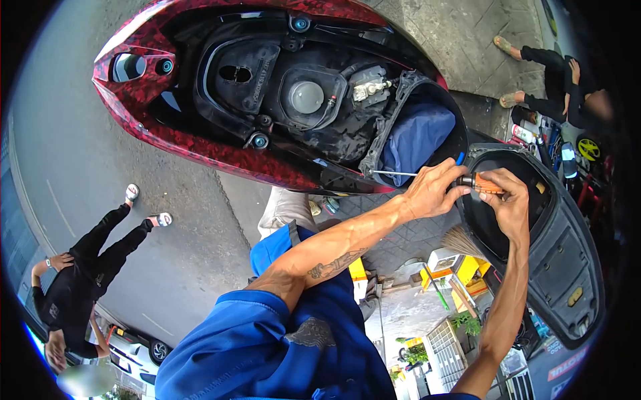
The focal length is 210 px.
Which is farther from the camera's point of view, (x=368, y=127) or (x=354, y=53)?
(x=368, y=127)

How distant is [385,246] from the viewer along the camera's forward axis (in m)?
1.675

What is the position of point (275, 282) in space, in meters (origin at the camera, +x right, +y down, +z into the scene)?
(-0.054, 0.121, 0.259)

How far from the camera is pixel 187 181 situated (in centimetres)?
131.0

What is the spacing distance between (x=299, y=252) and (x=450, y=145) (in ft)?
2.064

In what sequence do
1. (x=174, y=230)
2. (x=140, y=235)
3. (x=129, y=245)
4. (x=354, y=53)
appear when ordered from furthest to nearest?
(x=174, y=230)
(x=140, y=235)
(x=129, y=245)
(x=354, y=53)

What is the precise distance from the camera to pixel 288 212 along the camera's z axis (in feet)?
1.856

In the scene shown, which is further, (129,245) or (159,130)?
(129,245)

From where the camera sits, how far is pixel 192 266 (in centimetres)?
179.0

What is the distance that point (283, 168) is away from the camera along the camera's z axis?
1.148ft

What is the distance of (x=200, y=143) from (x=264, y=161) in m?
0.108

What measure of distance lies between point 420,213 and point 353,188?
0.574 ft

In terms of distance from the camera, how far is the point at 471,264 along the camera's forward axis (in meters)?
1.487

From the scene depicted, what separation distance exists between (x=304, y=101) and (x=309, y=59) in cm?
7.9

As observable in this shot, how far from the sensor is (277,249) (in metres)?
0.458

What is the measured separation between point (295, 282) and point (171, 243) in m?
1.902

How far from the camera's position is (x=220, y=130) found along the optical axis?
30.4 cm

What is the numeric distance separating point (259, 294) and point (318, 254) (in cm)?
11.4

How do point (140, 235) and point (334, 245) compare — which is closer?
point (334, 245)

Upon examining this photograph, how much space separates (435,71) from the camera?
35.0 cm

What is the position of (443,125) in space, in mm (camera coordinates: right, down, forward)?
(375, -198, 490)

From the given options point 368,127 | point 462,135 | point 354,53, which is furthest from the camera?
point 462,135

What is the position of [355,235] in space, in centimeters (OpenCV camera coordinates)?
(6.6, 6.8, 32.6)
